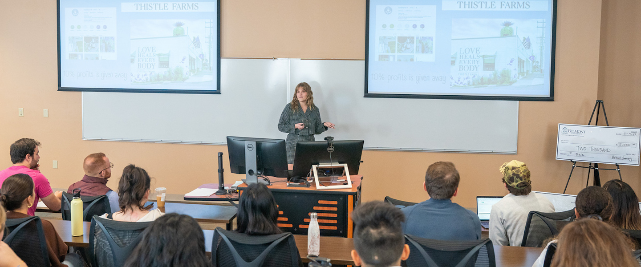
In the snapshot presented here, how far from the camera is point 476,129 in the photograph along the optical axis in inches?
195

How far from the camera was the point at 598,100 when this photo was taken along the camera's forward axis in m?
4.82

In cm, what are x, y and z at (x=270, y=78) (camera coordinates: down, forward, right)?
(-63, 515, -57)

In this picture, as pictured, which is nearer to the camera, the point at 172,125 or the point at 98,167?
the point at 98,167

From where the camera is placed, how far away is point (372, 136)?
5.11 m

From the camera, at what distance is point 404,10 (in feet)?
16.1

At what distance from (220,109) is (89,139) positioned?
1.76 metres

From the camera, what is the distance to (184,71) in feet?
17.3

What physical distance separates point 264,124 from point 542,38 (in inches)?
126

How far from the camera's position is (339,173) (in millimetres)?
3303

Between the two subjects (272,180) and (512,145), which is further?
(512,145)

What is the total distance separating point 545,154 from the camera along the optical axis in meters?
4.94

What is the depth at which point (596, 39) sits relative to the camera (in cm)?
474

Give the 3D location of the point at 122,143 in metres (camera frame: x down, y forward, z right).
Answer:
(0.12, 5.54, -2.45)

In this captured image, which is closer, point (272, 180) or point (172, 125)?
point (272, 180)

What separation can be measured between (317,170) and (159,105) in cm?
296

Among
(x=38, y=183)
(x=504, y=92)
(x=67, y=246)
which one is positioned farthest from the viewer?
(x=504, y=92)

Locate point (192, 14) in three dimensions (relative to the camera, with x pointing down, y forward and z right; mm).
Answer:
(-1394, 5203, -1487)

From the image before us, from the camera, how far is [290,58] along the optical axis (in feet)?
16.8

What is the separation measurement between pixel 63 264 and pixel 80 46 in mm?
4047

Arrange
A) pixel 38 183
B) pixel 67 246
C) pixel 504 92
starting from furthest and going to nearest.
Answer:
pixel 504 92
pixel 38 183
pixel 67 246

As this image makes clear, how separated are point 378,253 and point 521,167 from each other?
163 cm

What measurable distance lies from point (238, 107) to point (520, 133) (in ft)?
10.5
